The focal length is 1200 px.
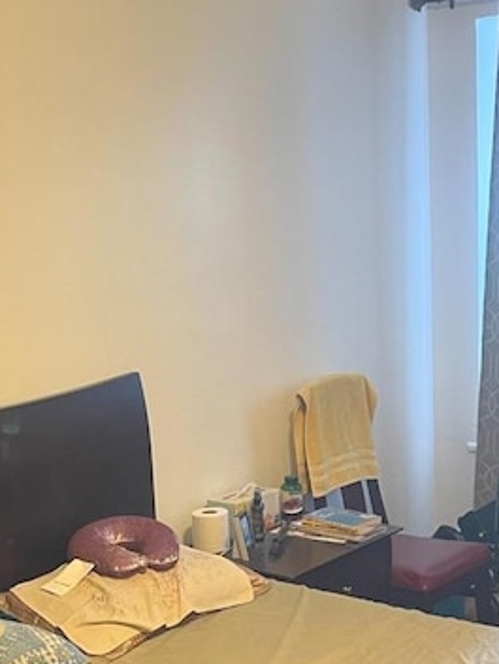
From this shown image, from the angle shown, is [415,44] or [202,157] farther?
[415,44]

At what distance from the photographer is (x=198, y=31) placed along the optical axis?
12.0ft

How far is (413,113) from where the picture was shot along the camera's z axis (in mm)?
4576

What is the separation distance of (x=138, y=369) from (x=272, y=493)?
635 millimetres

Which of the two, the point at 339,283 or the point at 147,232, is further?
the point at 339,283

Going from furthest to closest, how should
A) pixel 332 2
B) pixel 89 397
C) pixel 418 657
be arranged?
pixel 332 2 → pixel 89 397 → pixel 418 657

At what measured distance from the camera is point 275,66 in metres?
3.92

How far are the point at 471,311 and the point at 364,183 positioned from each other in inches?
28.9

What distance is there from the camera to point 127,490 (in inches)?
132

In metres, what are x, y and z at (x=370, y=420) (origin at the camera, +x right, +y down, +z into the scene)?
(0.42, 0.31, 4.16)

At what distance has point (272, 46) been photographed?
3908 millimetres

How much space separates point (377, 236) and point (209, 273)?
0.92 meters

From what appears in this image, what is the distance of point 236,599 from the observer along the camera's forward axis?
3115mm

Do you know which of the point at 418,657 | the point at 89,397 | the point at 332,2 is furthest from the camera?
the point at 332,2

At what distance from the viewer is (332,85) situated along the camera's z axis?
4.15 meters

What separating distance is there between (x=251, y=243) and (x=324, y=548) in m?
1.00

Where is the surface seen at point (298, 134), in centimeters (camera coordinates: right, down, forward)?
(17, -65, 401)

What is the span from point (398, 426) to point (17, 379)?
6.11 ft

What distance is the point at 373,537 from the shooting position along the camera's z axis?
3.60m

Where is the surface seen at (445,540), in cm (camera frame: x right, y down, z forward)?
(66, 71, 399)

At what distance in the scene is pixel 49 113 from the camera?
3200 mm

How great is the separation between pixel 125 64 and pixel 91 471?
44.7 inches

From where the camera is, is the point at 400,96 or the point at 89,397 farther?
the point at 400,96
